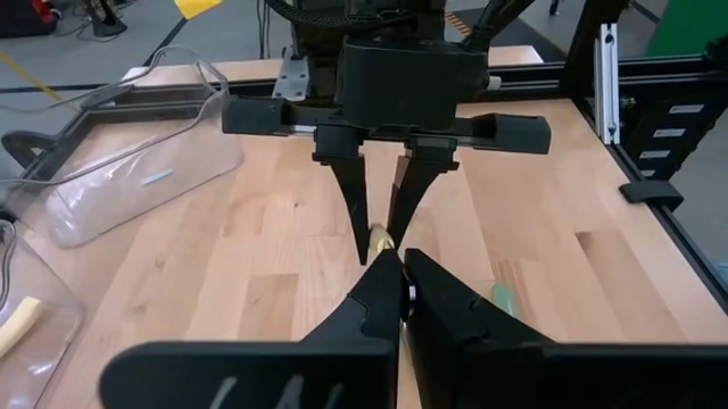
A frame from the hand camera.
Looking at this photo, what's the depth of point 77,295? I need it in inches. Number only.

14

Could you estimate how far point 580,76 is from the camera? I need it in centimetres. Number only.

50

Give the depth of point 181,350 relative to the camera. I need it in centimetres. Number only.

4

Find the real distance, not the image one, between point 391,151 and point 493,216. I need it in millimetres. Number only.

155

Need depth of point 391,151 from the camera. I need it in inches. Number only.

19

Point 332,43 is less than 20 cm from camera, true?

nope

